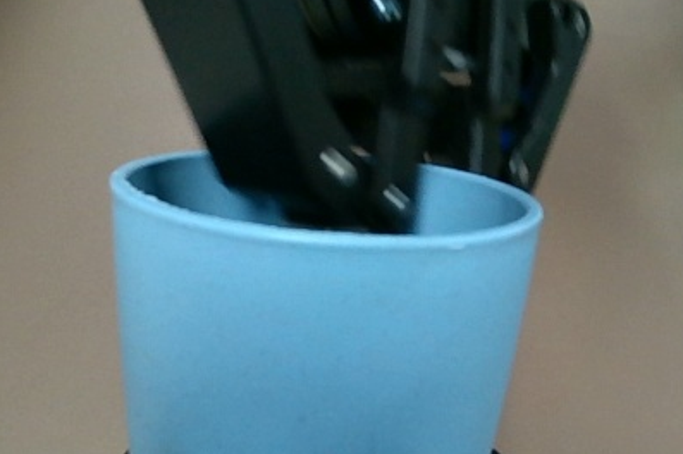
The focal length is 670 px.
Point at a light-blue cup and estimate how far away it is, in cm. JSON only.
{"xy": [319, 374], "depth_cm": 10.4}
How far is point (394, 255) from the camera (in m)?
0.100
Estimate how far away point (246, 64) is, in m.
0.109
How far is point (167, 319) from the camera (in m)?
0.105
